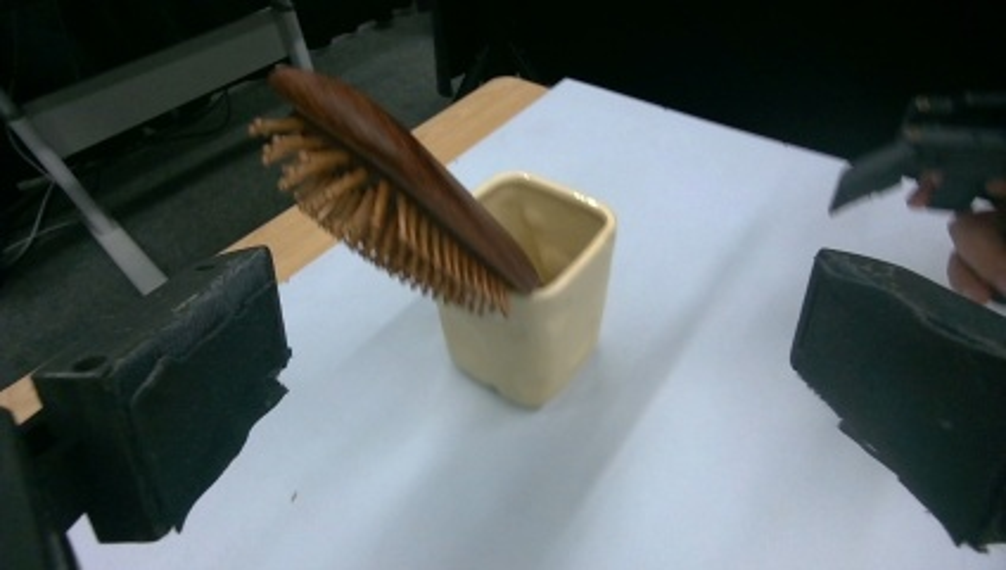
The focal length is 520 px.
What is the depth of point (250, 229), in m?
1.47
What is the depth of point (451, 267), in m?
0.20
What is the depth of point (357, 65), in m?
2.08
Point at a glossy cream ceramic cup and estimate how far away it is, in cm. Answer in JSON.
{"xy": [523, 350], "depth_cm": 27.2}
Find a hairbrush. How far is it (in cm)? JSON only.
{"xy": [444, 224], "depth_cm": 19.1}
